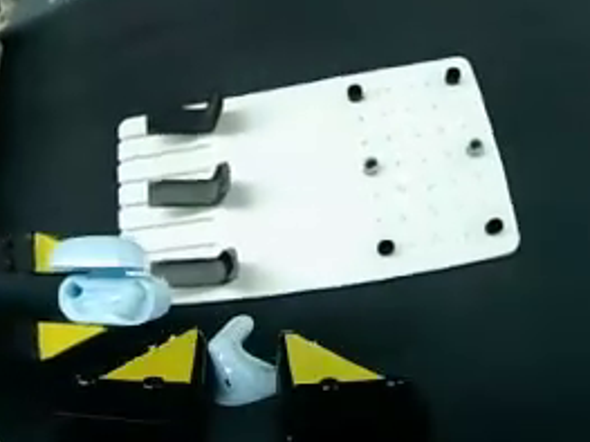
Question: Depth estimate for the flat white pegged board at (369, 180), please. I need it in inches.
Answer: 13.4in

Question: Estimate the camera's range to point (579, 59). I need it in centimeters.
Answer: 34.3cm

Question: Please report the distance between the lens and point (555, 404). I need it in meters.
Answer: 0.296m

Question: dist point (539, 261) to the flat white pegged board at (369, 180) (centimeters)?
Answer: 14.4cm

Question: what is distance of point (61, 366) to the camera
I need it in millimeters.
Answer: 348mm

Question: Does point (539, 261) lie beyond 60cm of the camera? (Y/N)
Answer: N

